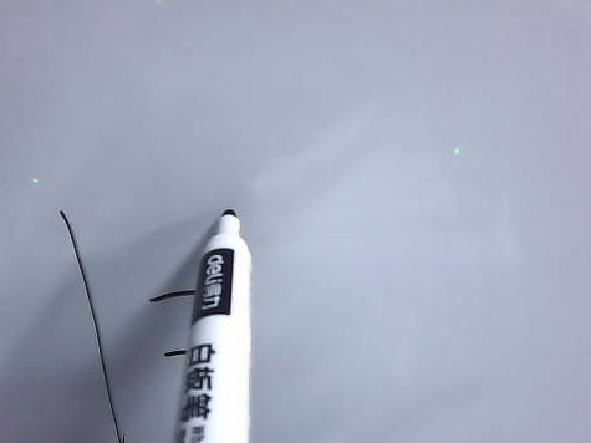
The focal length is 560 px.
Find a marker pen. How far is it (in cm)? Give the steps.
Pixel: (209, 398)
Edge pixels: (182, 397), (249, 407)
Span in pixels = √((249 − 182)² + (407 − 397)²) = 68 px
True span ≈ 1.4 cm
Distance = focal length × true span ÷ span in pixels = 560 × 1.4 ÷ 68 = 11.5 cm
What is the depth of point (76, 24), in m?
0.170
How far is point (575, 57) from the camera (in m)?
0.144
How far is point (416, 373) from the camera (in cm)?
21.1
